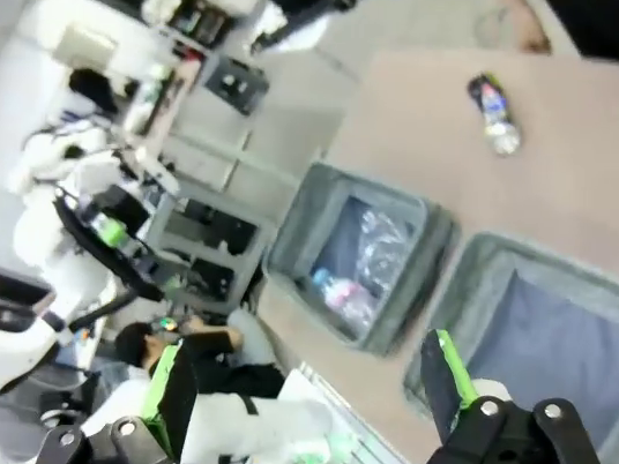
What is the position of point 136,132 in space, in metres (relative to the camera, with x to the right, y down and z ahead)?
(-0.869, -0.509, 1.979)

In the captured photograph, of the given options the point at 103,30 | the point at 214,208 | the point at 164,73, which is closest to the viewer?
the point at 164,73

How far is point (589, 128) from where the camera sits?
0.448 m

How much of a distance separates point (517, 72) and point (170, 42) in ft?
16.413

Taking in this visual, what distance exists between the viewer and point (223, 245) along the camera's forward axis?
2350 millimetres

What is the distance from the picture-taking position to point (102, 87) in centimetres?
443.9

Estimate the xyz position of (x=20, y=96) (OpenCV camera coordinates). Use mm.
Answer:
(-3302, -1579, 3875)

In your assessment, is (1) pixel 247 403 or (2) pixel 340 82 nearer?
(1) pixel 247 403

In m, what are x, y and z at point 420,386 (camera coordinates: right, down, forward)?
(0.137, 0.188, 0.482)

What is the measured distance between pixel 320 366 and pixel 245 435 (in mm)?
181

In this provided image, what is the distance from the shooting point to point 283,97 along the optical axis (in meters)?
3.012

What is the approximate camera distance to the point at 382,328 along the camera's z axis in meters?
0.536

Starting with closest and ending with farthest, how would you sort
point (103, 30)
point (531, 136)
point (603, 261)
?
point (603, 261), point (531, 136), point (103, 30)

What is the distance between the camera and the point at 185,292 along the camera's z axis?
2188 mm

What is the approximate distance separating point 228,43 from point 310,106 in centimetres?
206.3

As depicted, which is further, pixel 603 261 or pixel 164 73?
pixel 164 73

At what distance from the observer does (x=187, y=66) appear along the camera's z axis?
1849 mm

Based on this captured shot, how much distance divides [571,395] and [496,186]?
11.44 inches

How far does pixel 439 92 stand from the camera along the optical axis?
0.662 meters

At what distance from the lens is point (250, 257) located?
2403 millimetres

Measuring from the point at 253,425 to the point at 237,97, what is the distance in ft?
9.049

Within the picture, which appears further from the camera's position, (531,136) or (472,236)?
(531,136)

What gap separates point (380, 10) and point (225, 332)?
2.160 m
